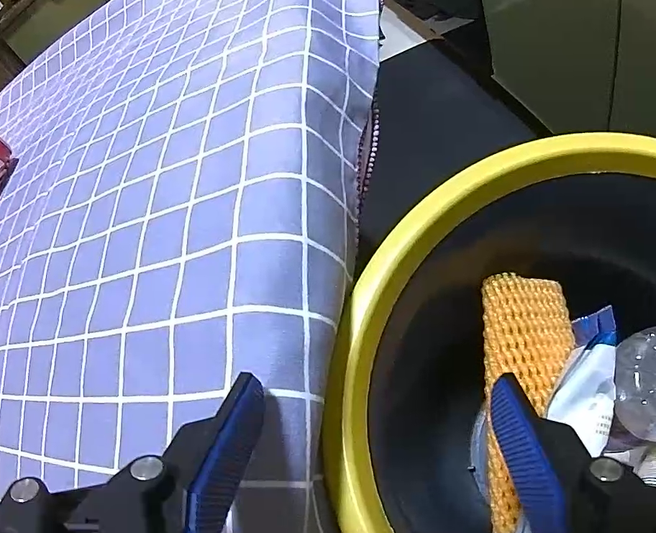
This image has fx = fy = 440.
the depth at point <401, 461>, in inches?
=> 7.1 inches
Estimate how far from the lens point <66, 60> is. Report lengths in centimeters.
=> 40.2 centimeters
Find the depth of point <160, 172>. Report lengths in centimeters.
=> 20.5 centimeters
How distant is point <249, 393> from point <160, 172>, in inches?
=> 5.4 inches
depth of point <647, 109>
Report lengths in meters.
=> 0.507 meters
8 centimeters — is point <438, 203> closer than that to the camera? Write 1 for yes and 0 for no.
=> 0
